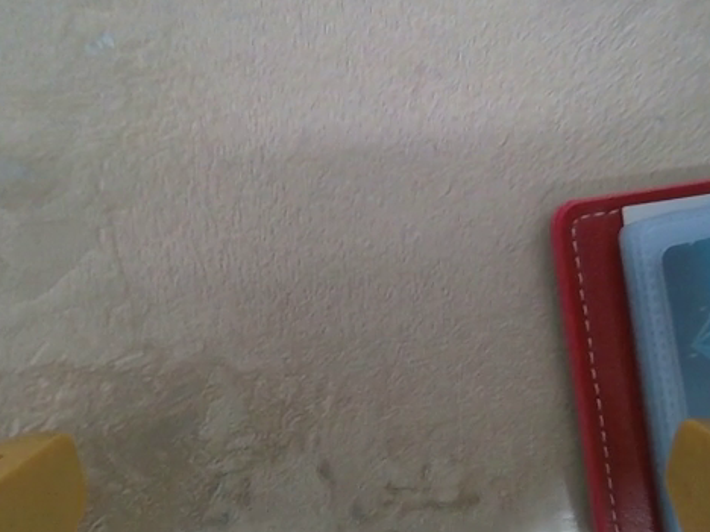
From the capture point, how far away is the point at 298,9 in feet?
0.36

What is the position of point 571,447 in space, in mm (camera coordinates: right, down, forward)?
(42, 35, 116)

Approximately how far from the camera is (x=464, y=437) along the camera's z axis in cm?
11.4

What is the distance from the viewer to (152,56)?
0.11m

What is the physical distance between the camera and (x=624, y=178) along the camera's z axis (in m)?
0.12

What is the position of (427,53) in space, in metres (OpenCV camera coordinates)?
(0.014, -0.041, 0.111)

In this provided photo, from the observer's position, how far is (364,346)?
0.11 meters

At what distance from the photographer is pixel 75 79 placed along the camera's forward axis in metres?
0.10

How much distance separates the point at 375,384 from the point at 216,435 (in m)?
0.03

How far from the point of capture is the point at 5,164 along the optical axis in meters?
0.10

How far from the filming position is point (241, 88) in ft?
0.35

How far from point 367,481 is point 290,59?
0.08 m

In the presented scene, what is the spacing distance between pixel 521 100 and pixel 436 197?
0.03 m

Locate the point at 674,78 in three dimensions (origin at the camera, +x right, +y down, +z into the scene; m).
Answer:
(0.064, -0.038, 0.116)

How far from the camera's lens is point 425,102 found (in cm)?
11.1

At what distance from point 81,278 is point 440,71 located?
0.08 meters
